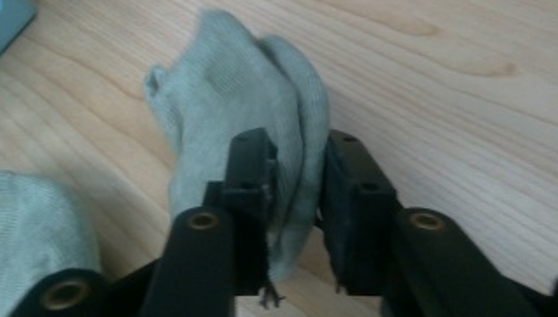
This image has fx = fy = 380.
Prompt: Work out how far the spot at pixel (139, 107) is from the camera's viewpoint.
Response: About 15.8 centimetres

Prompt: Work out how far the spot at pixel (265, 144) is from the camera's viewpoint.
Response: About 9.1 centimetres

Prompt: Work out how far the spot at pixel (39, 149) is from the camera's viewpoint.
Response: About 15.4 centimetres

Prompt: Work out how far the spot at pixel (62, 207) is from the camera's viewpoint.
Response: About 10.1 centimetres

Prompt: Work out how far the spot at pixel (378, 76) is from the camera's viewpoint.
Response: About 15.9 centimetres

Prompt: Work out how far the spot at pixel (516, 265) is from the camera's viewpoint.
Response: About 13.7 centimetres

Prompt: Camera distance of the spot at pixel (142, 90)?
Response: About 16.1 centimetres

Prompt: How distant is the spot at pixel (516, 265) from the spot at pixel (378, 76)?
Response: About 8.5 centimetres

